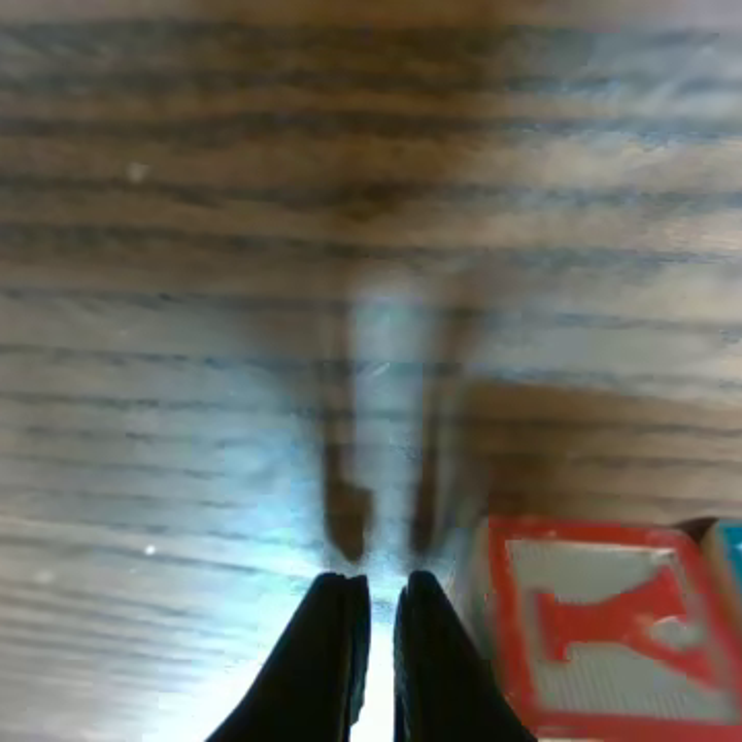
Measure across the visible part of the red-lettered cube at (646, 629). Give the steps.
Real span ≈ 3.0 cm
Endpoints: (491, 629), (734, 629)
Span in pixels = 734 − 491 = 243 px
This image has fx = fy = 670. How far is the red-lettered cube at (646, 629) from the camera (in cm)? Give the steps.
Depth = focal length × real span / span in pixels = 670 × 3.0 / 243 = 8.3 cm
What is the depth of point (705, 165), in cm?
6.1
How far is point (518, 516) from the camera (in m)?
0.092
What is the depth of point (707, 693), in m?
0.072
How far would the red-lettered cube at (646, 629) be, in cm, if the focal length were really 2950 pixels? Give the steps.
Depth = focal length × real span / span in pixels = 2950 × 3.0 / 243 = 36.4 cm
